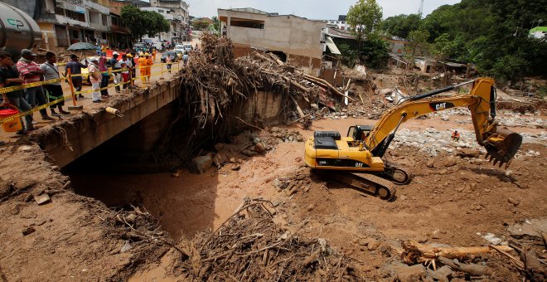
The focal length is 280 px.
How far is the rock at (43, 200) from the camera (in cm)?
455.9
